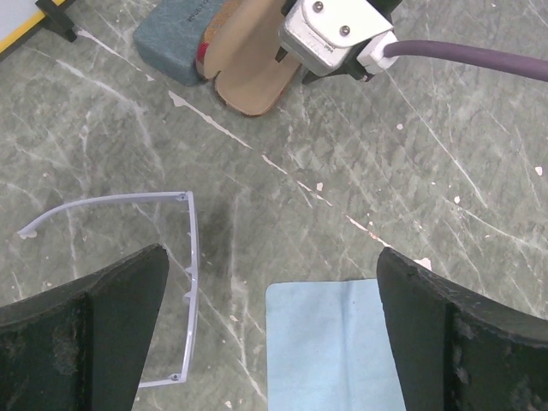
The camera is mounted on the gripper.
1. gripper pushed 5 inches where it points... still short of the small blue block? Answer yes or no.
yes
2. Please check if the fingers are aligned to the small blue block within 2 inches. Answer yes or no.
no
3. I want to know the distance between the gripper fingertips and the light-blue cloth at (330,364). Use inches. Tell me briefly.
roughly 8.2 inches
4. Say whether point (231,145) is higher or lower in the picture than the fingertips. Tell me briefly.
In the picture, point (231,145) appears higher than the fingertips.
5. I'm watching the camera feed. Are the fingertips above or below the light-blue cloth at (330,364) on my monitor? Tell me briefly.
The fingertips appear above the light-blue cloth at (330,364) in the frame.
